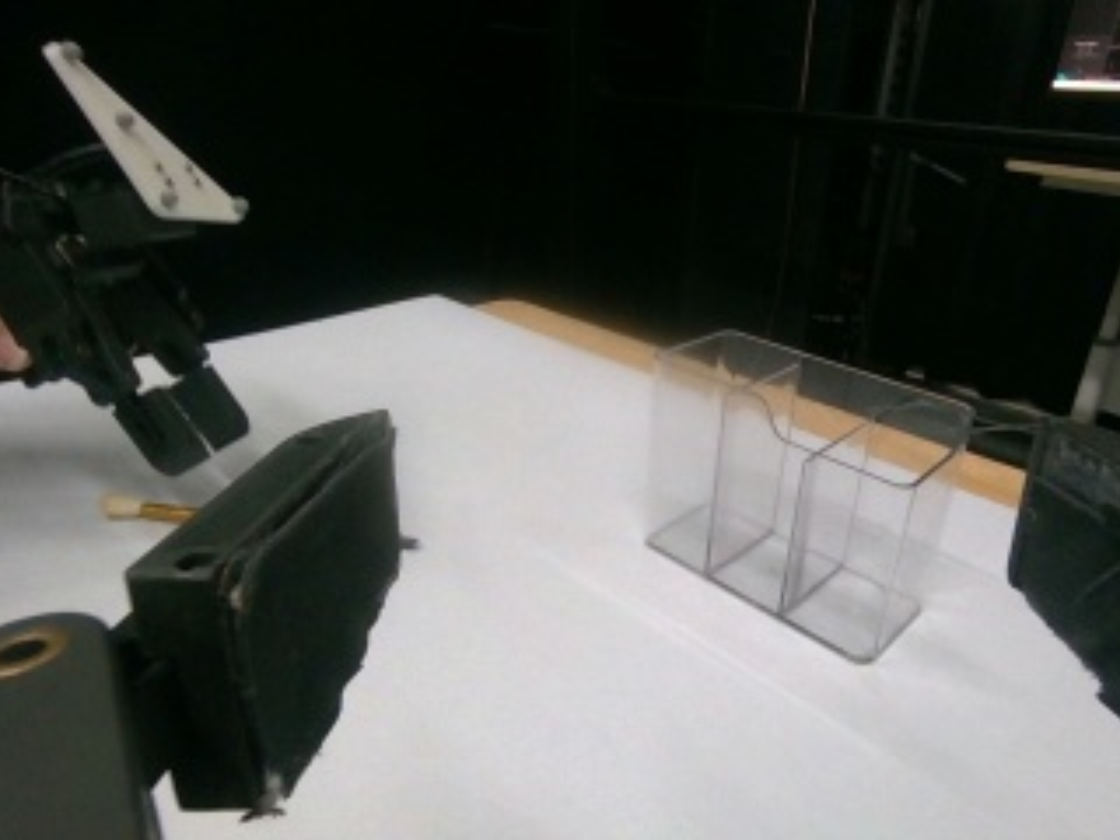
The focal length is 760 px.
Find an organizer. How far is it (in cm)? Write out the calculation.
Position in the image: (806, 453)
Edges: (657, 451), (937, 541)
Size in the image = sqrt((937 - 657)^2 + (541 - 451)^2) = 294 px
Actual size: about 12.8 cm
Depth = focal length * actual size / size in the image = 760 * 12.8 / 294 = 33.1 cm
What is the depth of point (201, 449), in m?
0.352
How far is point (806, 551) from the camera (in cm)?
31.7
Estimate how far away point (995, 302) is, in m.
2.048
